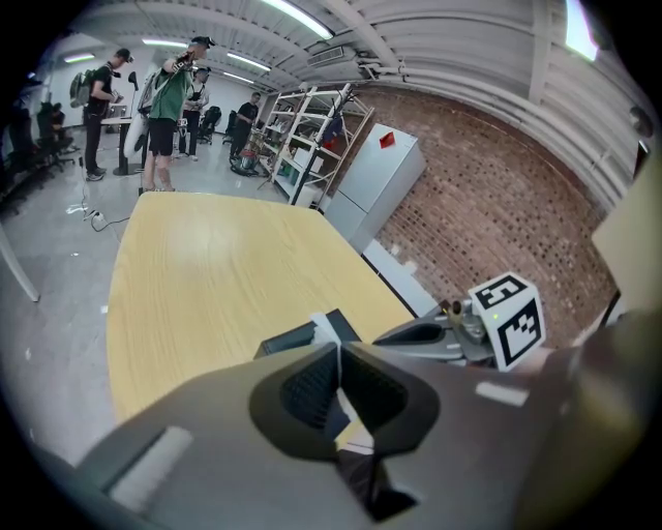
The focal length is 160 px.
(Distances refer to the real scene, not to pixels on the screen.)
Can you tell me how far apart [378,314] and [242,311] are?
0.295 metres

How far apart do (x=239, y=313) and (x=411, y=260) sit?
191.3 cm

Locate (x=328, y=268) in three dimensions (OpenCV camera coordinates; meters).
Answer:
(-0.015, 0.010, 0.395)

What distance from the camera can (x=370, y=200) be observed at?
1.456m

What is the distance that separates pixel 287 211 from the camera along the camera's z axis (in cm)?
50.2

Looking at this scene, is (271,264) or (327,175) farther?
(327,175)

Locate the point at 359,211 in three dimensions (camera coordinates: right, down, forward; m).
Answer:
(0.258, -0.548, 1.554)

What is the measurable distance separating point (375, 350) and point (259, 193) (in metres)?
2.703

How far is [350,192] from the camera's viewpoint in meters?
1.582

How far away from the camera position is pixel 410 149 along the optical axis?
3.673 feet

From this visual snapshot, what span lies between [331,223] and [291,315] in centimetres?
166.9

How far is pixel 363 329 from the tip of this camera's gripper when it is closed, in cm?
21.8

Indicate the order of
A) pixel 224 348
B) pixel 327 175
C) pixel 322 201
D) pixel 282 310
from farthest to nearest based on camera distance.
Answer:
pixel 322 201 > pixel 327 175 > pixel 282 310 > pixel 224 348

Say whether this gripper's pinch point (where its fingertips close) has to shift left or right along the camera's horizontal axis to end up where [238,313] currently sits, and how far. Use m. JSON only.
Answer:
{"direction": "left", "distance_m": 0.150}

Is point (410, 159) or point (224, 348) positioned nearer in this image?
point (224, 348)

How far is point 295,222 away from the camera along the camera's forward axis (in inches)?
18.93

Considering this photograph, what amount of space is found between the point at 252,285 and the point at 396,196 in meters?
1.781

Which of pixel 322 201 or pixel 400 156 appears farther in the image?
pixel 322 201

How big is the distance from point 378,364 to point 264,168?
13.798 ft

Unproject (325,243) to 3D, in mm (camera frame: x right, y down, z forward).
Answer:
(-28, -65, 480)

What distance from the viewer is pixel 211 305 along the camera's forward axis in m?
0.187

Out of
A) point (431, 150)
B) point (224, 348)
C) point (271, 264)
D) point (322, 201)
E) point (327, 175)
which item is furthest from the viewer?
point (322, 201)

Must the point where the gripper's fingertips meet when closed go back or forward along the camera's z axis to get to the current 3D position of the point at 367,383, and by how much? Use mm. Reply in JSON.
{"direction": "back", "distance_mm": 36}

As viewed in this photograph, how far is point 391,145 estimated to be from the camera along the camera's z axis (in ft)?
3.965

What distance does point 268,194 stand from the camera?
91.43 inches

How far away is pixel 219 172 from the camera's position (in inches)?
83.81

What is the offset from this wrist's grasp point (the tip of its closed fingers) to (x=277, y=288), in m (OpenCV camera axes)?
(-0.111, -0.010, 0.164)
